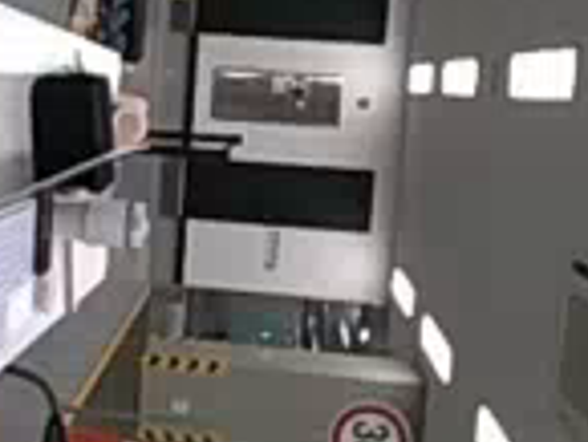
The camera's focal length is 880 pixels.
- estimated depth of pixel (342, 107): 803.3 cm
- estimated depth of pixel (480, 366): 622.9 cm
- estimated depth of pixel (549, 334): 492.9 cm
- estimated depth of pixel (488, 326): 605.0 cm
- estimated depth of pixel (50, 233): 160.3 cm
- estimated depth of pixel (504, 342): 571.9 cm
